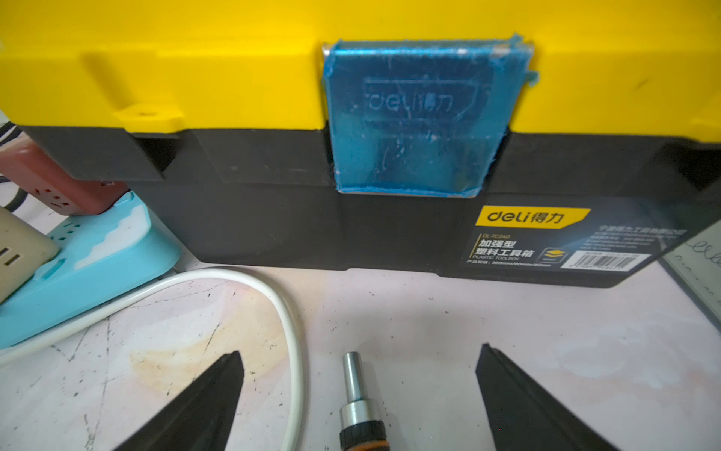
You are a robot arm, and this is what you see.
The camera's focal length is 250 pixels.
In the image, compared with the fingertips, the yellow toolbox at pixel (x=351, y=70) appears higher.
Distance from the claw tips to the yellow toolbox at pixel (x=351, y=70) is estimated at 10 cm.
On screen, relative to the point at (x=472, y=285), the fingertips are lower.
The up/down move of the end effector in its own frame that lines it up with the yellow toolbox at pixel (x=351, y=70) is 9 cm up.
